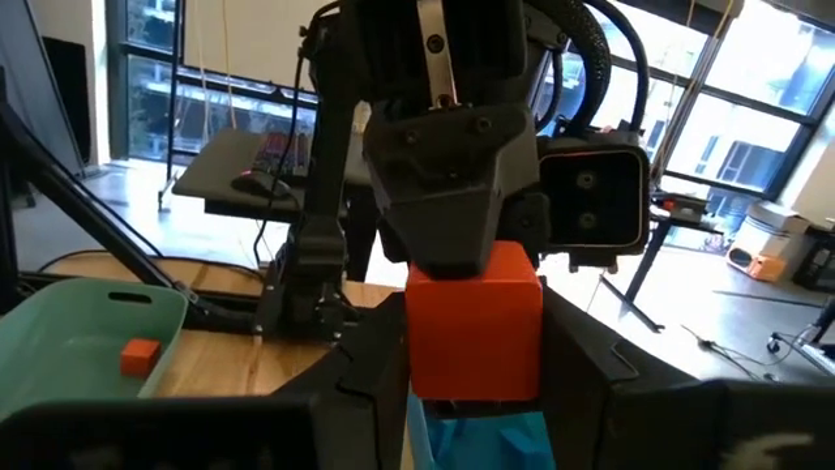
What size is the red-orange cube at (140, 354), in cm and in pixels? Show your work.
Physical span ≈ 4.0 cm
Edges: (138, 376), (142, 340)
Span in the image = √((142 - 138)² + (376 - 340)²) = 36 px
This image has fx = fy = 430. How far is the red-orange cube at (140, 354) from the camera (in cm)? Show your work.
Depth = focal length × physical span / span in the image = 430 × 4.0 / 36 = 47.8 cm
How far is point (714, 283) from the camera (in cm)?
406.3
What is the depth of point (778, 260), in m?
4.527
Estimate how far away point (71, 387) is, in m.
0.442
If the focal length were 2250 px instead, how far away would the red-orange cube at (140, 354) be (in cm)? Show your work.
Depth = focal length × physical span / span in the image = 2250 × 4.0 / 36 = 250.0 cm
